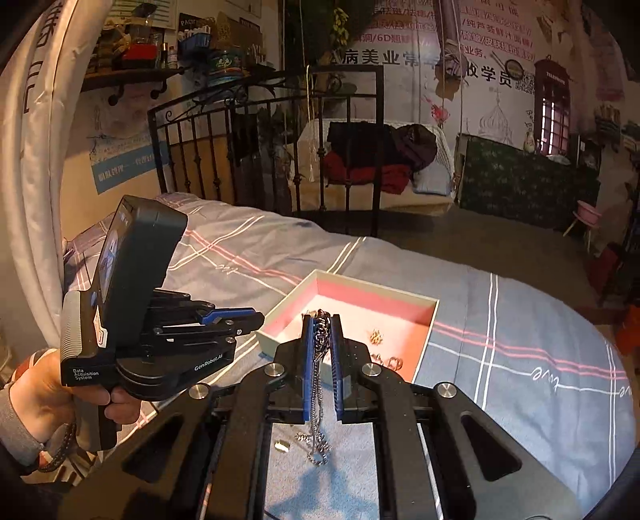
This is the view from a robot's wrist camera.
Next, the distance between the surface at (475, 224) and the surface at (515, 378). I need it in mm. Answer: 1997
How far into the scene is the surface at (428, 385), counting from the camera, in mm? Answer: 247
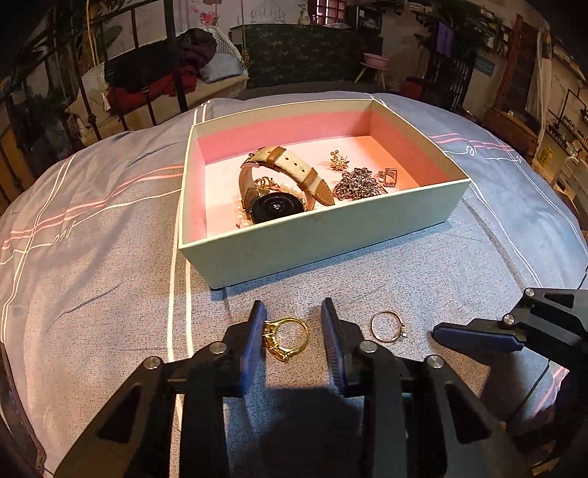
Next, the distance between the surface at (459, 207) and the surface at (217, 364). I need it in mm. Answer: 238
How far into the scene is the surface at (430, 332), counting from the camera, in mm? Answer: 112
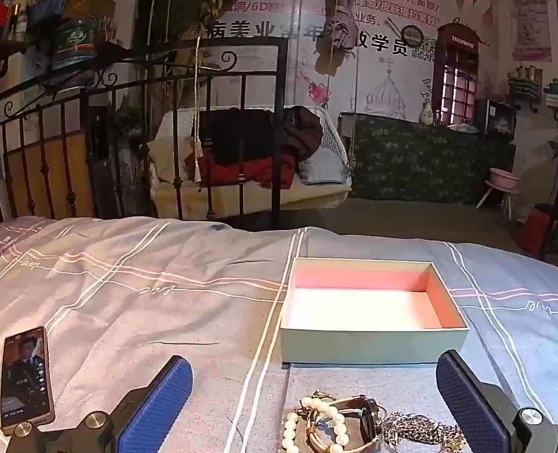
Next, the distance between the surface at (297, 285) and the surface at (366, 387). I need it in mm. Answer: 196
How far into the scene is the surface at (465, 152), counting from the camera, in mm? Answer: 2483
